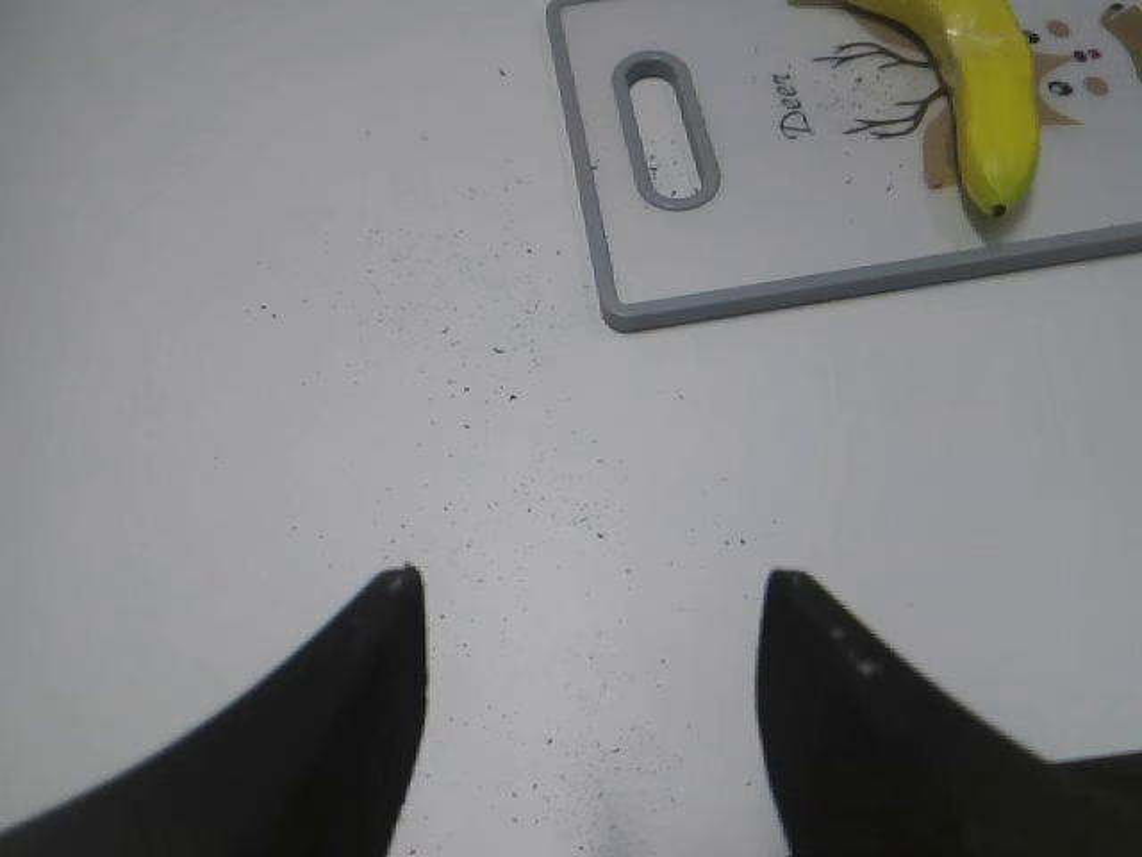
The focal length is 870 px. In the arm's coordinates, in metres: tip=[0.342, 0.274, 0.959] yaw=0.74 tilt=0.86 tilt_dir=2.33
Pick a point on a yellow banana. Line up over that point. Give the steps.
Yellow banana: pixel (973, 36)
Spot straight below the gripper: (594, 789)
Error right in the image ≈ 0.176 m
Error up in the image ≈ 0.320 m
Image right, in the arm's axes = (cos(yaw), sin(yaw)) = (cos(0.74), sin(0.74)) = (0.738, 0.674)
Image up, in the arm's axes = (-sin(yaw), cos(yaw)) = (-0.674, 0.738)
Move = error right · image right + error up · image up = 0.176 · (0.738, 0.674) + 0.320 · (-0.674, 0.738) = (-0.086, 0.355) m
Goal = tip + move = (0.342, 0.274) + (-0.086, 0.355) = (0.256, 0.629) m
Length of the move = √((-0.086)² + 0.355²) = 0.365 m
Lined up to begin with (within 0.02 m)? 0.365 ≥ 0.02, so no
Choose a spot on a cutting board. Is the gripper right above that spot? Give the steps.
Cutting board: pixel (823, 195)
Spot straight below the gripper: (594, 789)
Error right in the image ≈ 0.107 m
Error up in the image ≈ 0.255 m
Image right, in the arm's axes = (cos(yaw), sin(yaw)) = (cos(0.74), sin(0.74)) = (0.738, 0.674)
Image up, in the arm's axes = (-sin(yaw), cos(yaw)) = (-0.674, 0.738)
Move = error right · image right + error up · image up = 0.107 · (0.738, 0.674) + 0.255 · (-0.674, 0.738) = (-0.093, 0.260) m
Goal = tip + move = (0.342, 0.274) + (-0.093, 0.260) = (0.249, 0.534) m
Length of the move = √((-0.093)² + 0.260²) = 0.276 m
Lined up (within 0.02 m)? 0.276 ≥ 0.02, so no
